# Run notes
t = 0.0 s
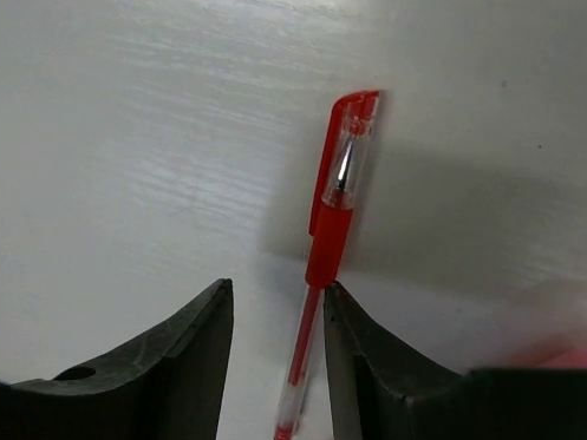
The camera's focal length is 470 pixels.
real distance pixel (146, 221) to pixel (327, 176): 7 cm
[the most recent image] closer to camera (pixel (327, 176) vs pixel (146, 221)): Pixel (327, 176)
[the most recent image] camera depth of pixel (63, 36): 15 cm
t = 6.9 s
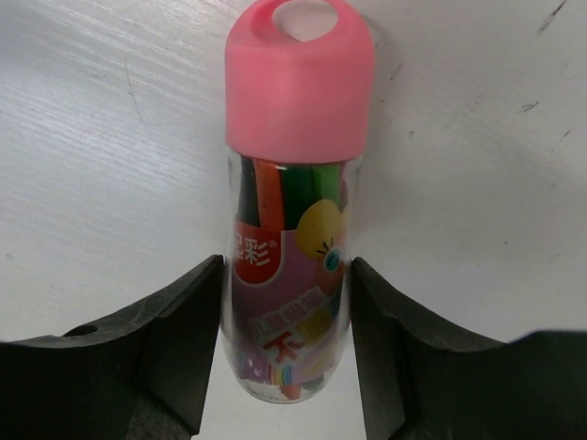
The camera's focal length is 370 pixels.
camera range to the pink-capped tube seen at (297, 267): 11 cm
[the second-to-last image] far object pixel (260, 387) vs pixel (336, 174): Pixel (260, 387)
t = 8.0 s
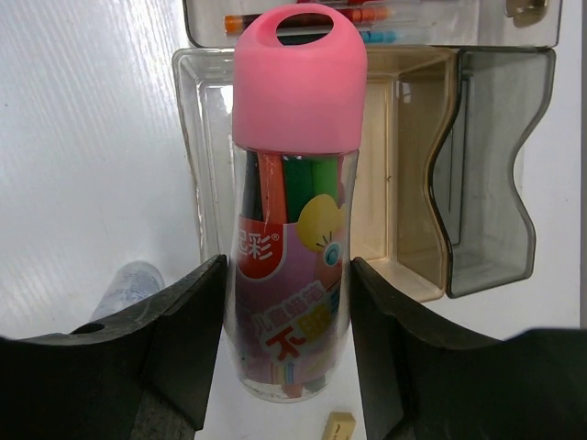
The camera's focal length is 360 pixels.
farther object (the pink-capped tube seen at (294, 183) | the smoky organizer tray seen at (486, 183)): The smoky organizer tray
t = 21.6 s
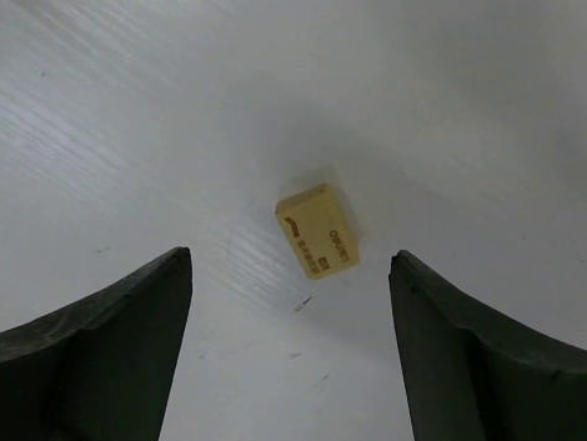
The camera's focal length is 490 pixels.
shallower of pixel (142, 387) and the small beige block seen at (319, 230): Pixel (142, 387)
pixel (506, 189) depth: 19 cm
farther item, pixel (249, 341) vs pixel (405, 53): Pixel (249, 341)
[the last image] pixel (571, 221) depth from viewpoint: 19 cm
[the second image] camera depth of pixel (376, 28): 12 cm
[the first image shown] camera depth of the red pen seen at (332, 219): 15 cm
